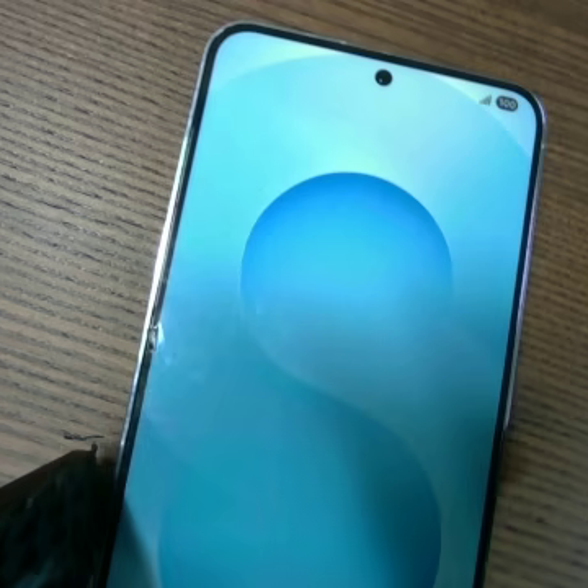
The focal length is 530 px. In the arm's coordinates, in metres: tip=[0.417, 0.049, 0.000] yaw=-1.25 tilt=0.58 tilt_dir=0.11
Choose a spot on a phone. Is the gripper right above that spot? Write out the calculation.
Phone: pixel (316, 423)
Where the gripper would land: (351, 474)
Offset right in the image ≈ -0.007 m
Offset up in the image ≈ 0.010 m
Image right, in the arm's axes = (cos(yaw), sin(yaw)) = (cos(-1.25), sin(-1.25)) = (0.315, -0.949)
Image up, in the arm's axes = (-sin(yaw), cos(yaw)) = (0.949, 0.315)
Move = offset right · image right + offset up · image up = -0.007 · (0.315, -0.949) + 0.010 · (0.949, 0.315) = (0.007, 0.010) m
Goal = tip + move = (0.417, 0.049) + (0.007, 0.010) = (0.424, 0.059) m
Distance to move = √(0.007² + 0.010²) = 0.012 m
Lined up (within 0.02 m)? 0.012 < 0.02, so yes
